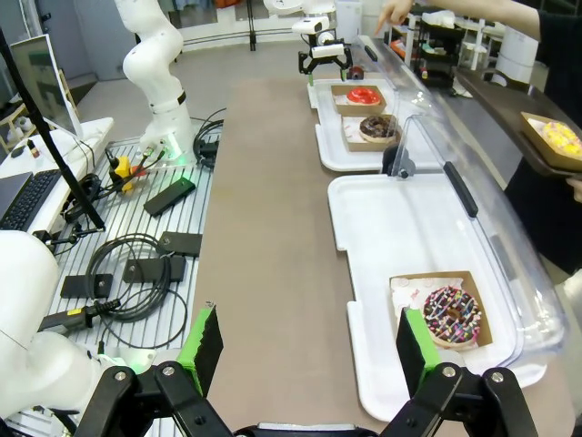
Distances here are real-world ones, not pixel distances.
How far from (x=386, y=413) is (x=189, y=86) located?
3.386 m

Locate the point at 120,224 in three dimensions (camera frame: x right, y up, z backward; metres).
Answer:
(-0.472, 0.004, -0.835)

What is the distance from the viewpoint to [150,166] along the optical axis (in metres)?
0.932

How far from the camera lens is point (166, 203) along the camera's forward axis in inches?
33.86

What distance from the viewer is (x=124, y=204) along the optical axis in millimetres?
886

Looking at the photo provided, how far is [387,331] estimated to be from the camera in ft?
1.478

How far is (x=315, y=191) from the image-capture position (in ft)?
2.177

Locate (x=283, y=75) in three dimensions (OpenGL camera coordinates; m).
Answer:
(-0.075, 1.517, -3.095)

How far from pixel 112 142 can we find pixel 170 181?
1.300 feet

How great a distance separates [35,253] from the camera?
0.287m

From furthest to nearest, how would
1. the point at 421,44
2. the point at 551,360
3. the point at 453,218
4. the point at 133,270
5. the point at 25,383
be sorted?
the point at 421,44
the point at 133,270
the point at 453,218
the point at 551,360
the point at 25,383

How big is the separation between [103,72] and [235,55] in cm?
191.3

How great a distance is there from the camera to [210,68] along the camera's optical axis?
3.375 meters

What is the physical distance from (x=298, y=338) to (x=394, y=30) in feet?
11.581

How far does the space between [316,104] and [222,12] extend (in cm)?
371.2

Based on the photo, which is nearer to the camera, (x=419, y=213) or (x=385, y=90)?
(x=419, y=213)

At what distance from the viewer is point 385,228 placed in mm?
580

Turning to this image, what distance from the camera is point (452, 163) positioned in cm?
39.7

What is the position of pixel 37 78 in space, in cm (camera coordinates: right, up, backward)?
(-84.6, 49.2, -78.9)

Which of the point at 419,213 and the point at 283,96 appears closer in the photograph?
the point at 419,213

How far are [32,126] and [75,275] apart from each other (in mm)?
2559

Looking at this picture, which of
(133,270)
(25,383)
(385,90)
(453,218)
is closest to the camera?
(25,383)

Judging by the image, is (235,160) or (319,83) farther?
(319,83)
